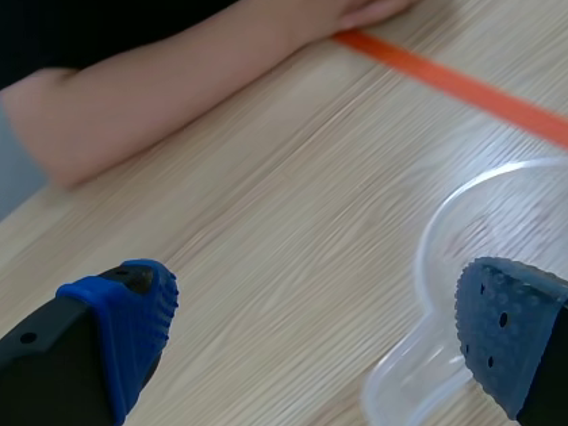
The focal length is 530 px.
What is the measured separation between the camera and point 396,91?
414mm

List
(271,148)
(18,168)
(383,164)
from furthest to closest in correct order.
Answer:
(18,168), (271,148), (383,164)

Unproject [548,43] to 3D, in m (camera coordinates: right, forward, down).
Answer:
(0.182, 0.379, -0.116)

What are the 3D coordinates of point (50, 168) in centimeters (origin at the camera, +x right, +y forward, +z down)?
(-21.8, 49.7, -4.2)

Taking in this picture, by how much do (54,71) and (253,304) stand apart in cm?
29.3

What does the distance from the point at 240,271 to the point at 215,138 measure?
152 mm

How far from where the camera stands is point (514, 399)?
10.9cm

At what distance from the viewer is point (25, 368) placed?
0.262ft

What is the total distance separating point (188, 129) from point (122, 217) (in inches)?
4.06

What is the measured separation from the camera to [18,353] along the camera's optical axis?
0.082 metres

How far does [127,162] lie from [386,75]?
0.815 ft

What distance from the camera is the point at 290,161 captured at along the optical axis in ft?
1.364

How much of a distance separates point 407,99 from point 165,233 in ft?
0.696

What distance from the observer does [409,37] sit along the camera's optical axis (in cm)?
44.7

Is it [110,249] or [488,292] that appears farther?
[110,249]

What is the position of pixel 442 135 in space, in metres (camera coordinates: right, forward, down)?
(0.107, 0.367, -0.052)

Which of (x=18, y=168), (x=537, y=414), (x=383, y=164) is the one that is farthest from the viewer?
(x=18, y=168)

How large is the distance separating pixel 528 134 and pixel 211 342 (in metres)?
0.240

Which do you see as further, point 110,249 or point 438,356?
point 110,249

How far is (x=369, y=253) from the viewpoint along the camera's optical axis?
33.3 cm

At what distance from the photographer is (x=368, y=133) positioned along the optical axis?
39.9 centimetres

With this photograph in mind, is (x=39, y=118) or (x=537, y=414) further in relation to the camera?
(x=39, y=118)

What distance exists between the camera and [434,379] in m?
0.269
